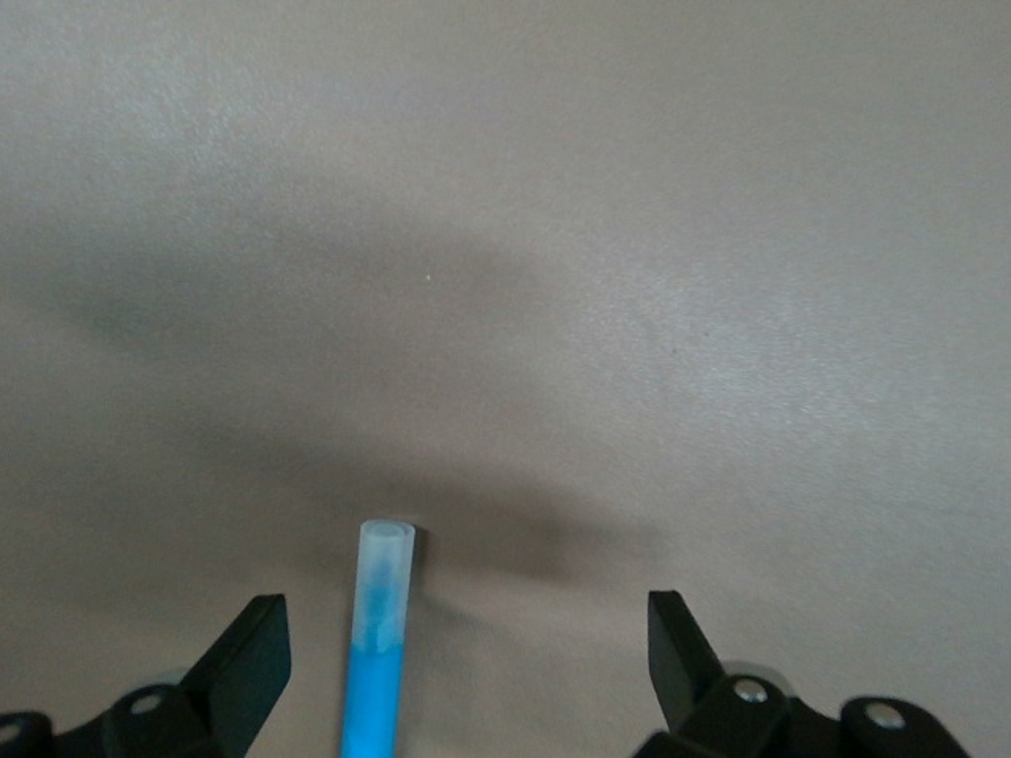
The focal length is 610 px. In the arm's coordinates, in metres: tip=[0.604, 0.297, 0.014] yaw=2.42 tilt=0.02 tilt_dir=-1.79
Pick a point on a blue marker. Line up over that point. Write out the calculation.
Blue marker: pixel (384, 544)
Where the gripper would land: (472, 581)
Gap right in the image ~ -0.023 m
Gap up in the image ~ 0.014 m
Image right, in the arm's axes = (cos(yaw), sin(yaw)) = (cos(2.42), sin(2.42)) = (-0.751, 0.661)
Image up, in the arm's axes = (-sin(yaw), cos(yaw)) = (-0.661, -0.751)
Move = gap right * image right + gap up * image up = -0.023 * (-0.751, 0.661) + 0.014 * (-0.661, -0.751) = (0.008, -0.026) m
Target = tip + move = (0.604, 0.297) + (0.008, -0.026) = (0.612, 0.271) m
Distance to move = sqrt(0.008**2 + (-0.026)**2) = 0.027 m
Lined up before the move (within 0.02 m)? 0.027 >= 0.02, so no
